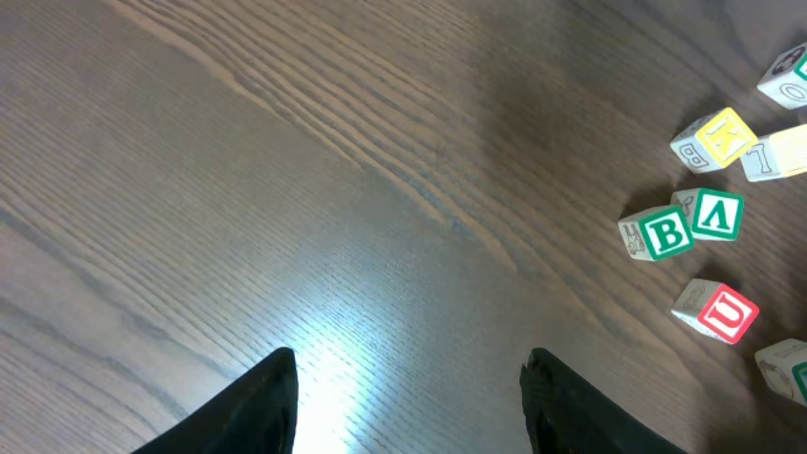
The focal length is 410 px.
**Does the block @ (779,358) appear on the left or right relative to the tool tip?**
Right.

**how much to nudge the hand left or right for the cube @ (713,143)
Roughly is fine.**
Right: 0.20 metres.

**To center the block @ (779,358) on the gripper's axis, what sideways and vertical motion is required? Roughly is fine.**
Right: 0.25 metres, then down: 0.13 metres.

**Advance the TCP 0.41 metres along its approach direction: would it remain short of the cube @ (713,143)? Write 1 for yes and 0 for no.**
0

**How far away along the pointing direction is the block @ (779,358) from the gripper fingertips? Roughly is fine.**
0.14 metres.

